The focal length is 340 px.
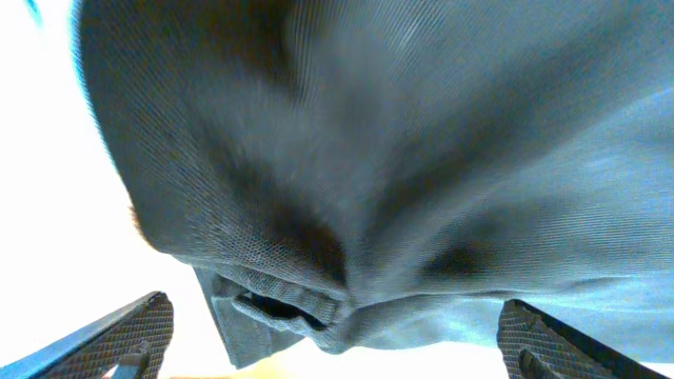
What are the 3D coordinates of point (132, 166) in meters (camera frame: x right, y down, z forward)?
(-0.050, -0.006, 0.082)

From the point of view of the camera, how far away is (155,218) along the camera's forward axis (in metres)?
0.090

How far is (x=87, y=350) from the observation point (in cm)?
6.4

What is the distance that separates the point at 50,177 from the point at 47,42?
0.184ft

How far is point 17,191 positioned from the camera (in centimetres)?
12.7

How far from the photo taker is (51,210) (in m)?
0.136

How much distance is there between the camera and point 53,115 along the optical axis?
103 mm

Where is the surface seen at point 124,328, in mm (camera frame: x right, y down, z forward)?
(-47, 30, 74)

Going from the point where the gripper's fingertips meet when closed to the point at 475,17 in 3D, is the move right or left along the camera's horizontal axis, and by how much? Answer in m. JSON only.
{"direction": "right", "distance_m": 0.034}

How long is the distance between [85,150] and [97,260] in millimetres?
74

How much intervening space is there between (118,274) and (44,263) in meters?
0.033

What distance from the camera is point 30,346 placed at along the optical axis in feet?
0.766

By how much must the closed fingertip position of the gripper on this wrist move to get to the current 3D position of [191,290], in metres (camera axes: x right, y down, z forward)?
(-0.077, 0.019, 0.085)

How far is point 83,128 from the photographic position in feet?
0.351

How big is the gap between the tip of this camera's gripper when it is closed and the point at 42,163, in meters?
0.113

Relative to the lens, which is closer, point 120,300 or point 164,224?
point 164,224

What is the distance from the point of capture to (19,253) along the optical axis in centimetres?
15.8

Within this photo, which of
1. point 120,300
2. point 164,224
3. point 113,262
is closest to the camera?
point 164,224

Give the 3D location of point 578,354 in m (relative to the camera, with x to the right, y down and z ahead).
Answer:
(0.047, 0.032, 0.065)

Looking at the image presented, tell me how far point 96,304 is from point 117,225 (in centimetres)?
8.3

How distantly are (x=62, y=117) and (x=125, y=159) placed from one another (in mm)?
44

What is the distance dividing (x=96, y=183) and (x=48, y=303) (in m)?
0.120

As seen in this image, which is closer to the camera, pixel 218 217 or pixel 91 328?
pixel 91 328

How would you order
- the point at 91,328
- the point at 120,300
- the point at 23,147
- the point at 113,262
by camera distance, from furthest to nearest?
the point at 120,300 → the point at 113,262 → the point at 23,147 → the point at 91,328

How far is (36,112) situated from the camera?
10.2cm

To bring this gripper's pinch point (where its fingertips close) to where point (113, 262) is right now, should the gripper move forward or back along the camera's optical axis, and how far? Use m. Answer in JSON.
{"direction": "forward", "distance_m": 0.068}
